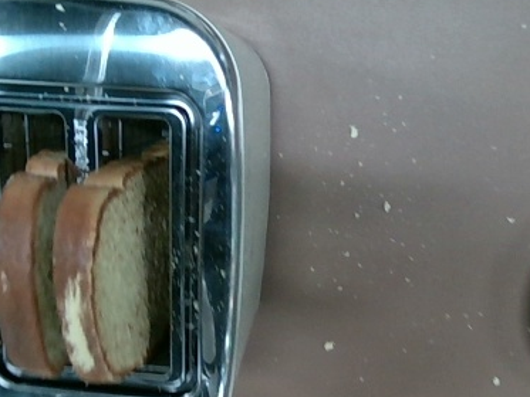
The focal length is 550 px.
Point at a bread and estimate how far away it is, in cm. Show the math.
Position in the image: (111, 236)
Endpoints: (111, 162), (113, 381)
Span in the image = √((113 − 111)² + (381 − 162)²) = 219 px
Real span ≈ 10.6 cm
Depth = focal length × real span / span in the image = 550 × 10.6 / 219 = 26.6 cm
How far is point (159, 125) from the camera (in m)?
0.277
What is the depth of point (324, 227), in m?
0.455
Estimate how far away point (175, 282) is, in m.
0.285
